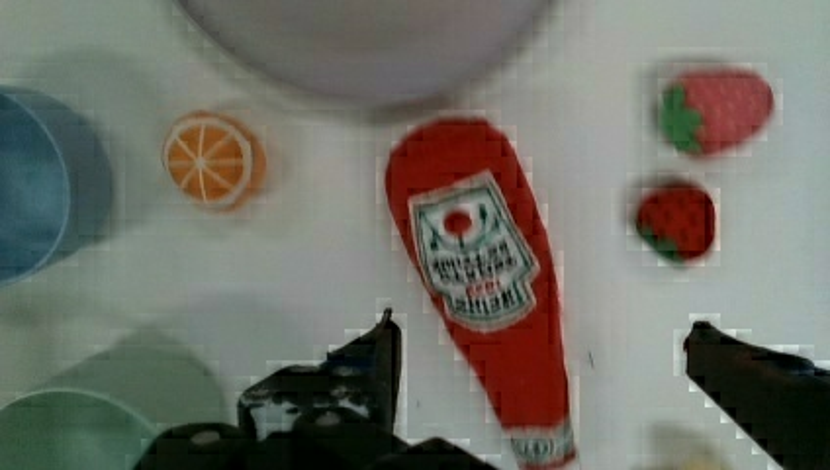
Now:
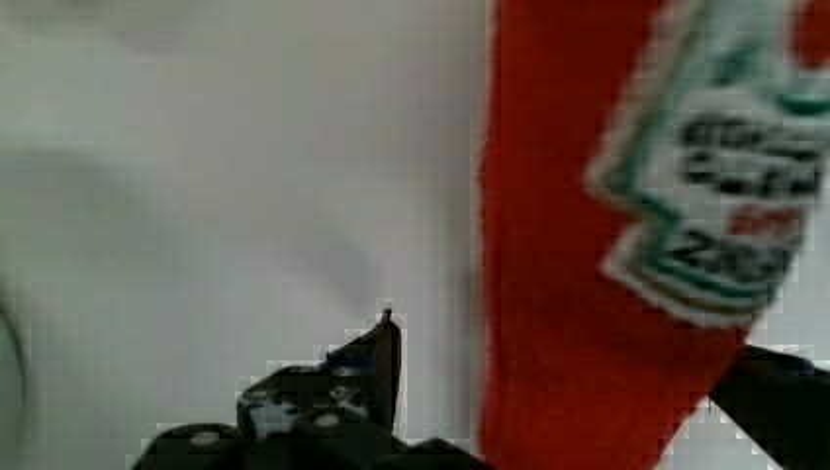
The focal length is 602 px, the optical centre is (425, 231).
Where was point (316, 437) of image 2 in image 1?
on the gripper
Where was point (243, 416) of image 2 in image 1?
on the gripper
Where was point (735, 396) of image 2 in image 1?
on the gripper
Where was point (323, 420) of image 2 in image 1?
on the gripper
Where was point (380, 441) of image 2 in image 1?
on the gripper
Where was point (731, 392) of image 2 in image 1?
on the gripper
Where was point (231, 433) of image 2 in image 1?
on the gripper
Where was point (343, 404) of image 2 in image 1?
on the gripper
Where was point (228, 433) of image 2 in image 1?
on the gripper
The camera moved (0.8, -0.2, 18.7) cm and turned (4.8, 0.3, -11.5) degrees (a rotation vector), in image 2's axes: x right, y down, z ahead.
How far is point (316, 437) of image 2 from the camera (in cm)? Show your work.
Same point in image 1: it moves with the camera, so can't triangulate
Depth by eye ≈ 9.7 cm
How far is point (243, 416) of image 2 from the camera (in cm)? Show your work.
Same point in image 1: it moves with the camera, so can't triangulate
Depth by eye ≈ 10.5 cm
